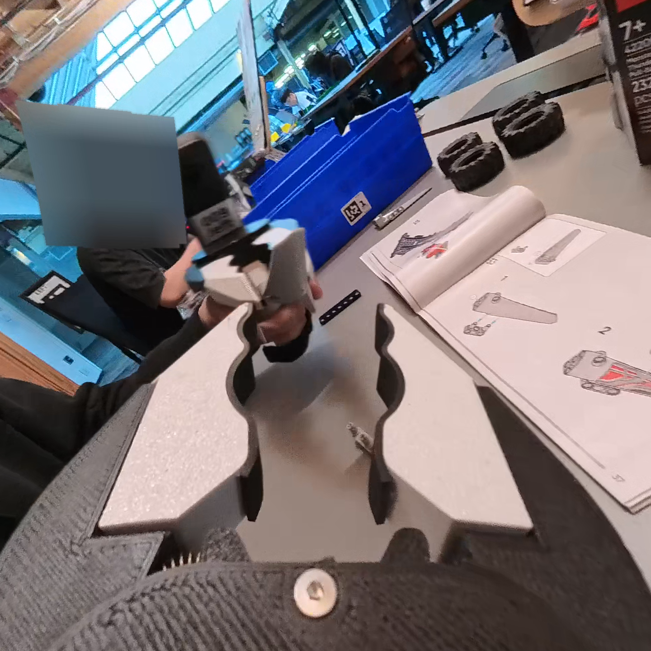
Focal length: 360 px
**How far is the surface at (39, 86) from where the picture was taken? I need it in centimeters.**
420.2

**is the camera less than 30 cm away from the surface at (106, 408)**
no

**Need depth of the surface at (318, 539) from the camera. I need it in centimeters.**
21.2

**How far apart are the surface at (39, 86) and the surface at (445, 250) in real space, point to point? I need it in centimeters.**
582.9

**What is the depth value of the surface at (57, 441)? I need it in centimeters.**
35.6

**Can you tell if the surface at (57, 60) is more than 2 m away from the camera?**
yes

